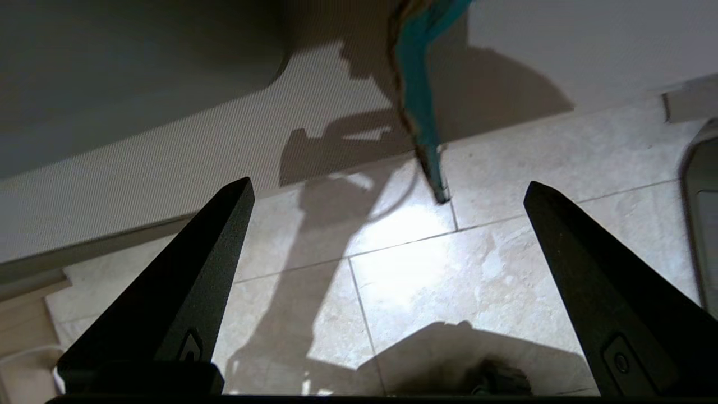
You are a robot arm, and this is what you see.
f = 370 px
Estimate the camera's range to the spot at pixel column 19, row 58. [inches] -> Approximately 4.2 inches.
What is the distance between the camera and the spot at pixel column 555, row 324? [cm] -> Approximately 65.0 centimeters.
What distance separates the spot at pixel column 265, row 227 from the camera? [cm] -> Approximately 68.5 centimeters.
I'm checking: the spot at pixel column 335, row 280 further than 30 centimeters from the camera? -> Yes.
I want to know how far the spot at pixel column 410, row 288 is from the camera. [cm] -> Approximately 67.3 centimeters.
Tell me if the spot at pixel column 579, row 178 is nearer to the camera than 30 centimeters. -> No.
